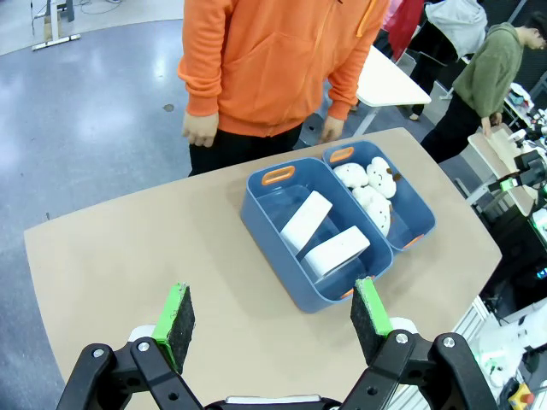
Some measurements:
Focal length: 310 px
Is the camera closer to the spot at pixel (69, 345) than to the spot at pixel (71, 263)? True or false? true
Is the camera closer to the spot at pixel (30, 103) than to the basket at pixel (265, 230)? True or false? false
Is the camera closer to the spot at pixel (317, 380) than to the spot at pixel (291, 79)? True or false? true
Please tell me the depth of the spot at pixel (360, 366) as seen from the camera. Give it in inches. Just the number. 20.3
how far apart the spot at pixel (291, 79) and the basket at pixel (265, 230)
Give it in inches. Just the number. 12.3
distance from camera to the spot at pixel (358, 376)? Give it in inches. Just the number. 19.8
